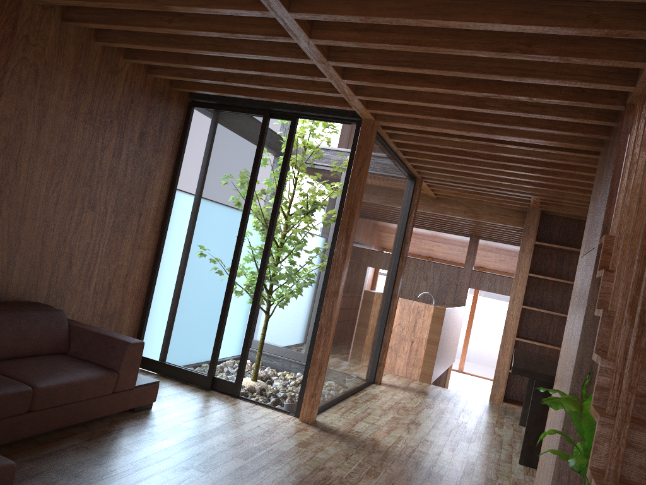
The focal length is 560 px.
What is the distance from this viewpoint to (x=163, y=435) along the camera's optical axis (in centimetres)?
328

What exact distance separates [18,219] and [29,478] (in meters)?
1.62

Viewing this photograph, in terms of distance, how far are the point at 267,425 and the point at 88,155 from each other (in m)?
2.22

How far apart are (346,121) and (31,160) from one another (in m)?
2.18

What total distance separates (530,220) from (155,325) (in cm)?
433

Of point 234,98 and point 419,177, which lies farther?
point 419,177

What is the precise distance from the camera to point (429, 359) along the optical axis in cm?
677

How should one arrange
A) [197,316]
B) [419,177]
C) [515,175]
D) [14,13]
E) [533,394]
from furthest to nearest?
[419,177] > [515,175] > [197,316] > [533,394] > [14,13]

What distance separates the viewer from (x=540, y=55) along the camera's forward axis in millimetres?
2502

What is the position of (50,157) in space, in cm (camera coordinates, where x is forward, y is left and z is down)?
(353, 177, -56)

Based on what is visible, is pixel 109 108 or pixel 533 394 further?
pixel 533 394

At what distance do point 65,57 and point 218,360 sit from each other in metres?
2.44

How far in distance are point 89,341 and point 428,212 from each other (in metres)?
4.96

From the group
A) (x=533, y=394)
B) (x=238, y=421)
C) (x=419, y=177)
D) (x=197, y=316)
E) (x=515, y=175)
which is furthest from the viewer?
(x=419, y=177)

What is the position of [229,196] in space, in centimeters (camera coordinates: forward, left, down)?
(454, 83, -40)

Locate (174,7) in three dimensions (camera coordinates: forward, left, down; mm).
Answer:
(2841, 801, -1207)

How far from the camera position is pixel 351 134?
21.2 feet

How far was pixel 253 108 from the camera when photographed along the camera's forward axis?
457 centimetres

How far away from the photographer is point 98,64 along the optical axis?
3747 millimetres

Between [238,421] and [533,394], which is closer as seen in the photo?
[238,421]

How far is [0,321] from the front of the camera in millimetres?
3048

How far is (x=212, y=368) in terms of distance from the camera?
4.42m

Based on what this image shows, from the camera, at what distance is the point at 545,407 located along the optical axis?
4191mm
